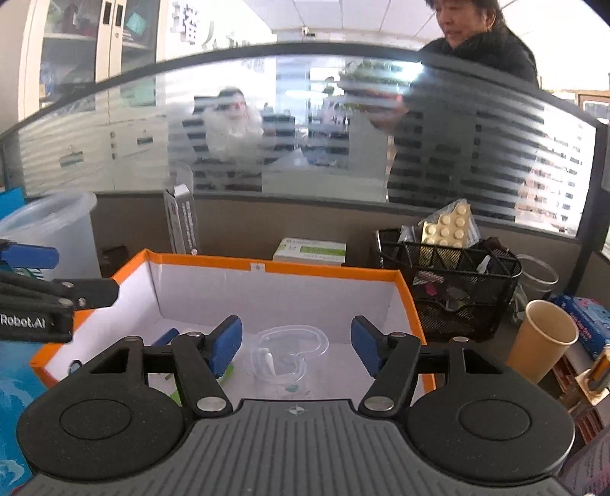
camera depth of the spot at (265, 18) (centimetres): 301.7
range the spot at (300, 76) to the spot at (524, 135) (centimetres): 32.6
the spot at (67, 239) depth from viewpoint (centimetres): 24.6
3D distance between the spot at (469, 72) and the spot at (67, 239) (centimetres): 52.9
